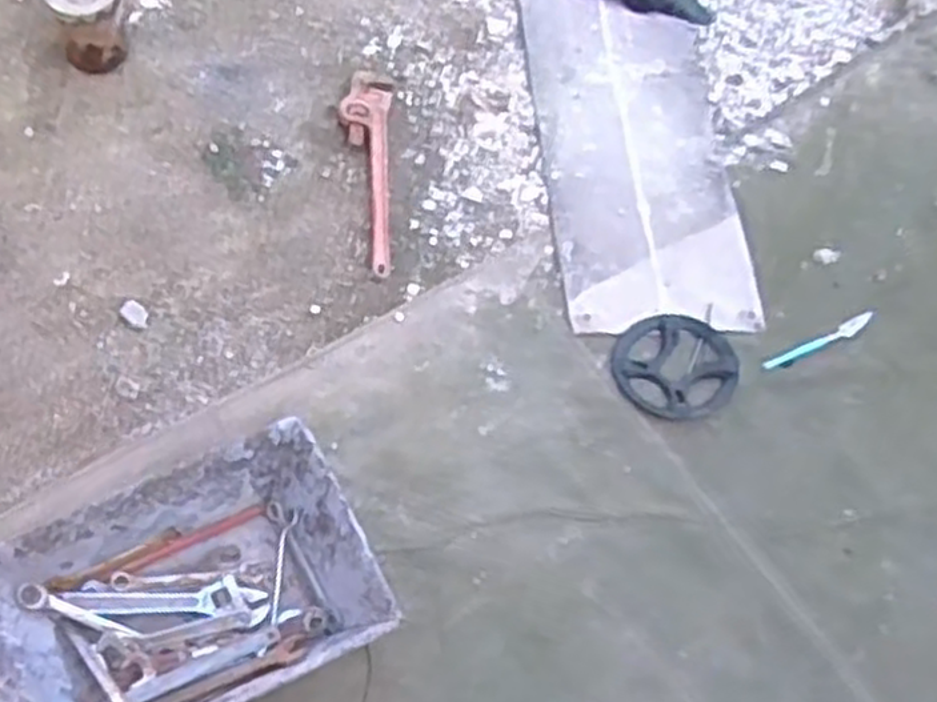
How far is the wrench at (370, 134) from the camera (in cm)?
155.1
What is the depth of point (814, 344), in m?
1.442
